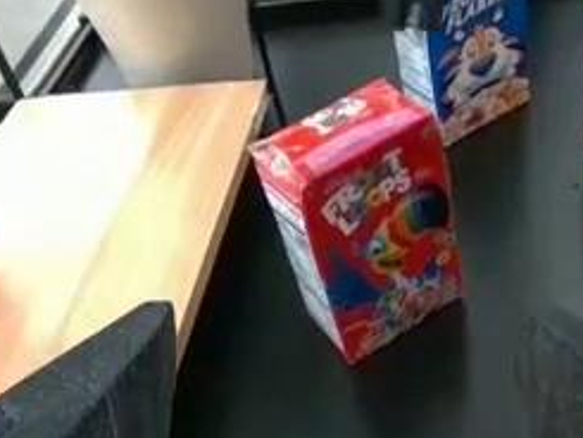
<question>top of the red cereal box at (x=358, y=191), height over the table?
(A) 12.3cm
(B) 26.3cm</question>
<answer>(A)</answer>
